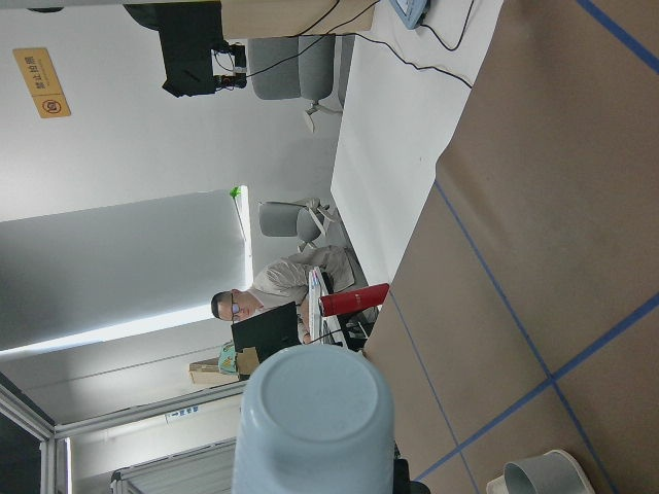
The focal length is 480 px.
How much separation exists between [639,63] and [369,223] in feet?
3.652

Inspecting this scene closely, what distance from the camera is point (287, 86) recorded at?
244.6cm

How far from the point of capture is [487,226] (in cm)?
76.0

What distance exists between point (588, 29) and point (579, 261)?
10.54 inches

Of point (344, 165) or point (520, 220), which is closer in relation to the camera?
point (520, 220)

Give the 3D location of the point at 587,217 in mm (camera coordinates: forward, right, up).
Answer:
(565, 305, 33)

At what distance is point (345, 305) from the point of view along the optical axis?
1.443 m

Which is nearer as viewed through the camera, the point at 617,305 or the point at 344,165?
the point at 617,305

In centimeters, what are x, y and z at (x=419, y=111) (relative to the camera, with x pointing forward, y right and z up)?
(111.0, 20.7, 31.2)

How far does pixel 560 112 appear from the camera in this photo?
574 mm

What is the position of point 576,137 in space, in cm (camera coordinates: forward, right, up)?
(55.9, 28.8, 12.7)

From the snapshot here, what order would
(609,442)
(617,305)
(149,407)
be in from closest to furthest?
(617,305), (609,442), (149,407)

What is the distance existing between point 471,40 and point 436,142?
0.240 meters

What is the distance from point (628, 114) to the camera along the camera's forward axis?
1.602 feet

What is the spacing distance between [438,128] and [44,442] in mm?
1295

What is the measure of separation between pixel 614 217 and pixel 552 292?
5.94 inches

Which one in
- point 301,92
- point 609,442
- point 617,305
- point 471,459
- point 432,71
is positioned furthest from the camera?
point 301,92

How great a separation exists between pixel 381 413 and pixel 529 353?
61.5 centimetres

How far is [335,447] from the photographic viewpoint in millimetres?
169

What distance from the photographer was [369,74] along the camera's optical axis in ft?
4.420

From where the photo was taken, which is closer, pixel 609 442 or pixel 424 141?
pixel 609 442

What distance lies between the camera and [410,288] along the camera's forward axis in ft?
3.577

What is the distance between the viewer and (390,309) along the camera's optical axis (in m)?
1.235
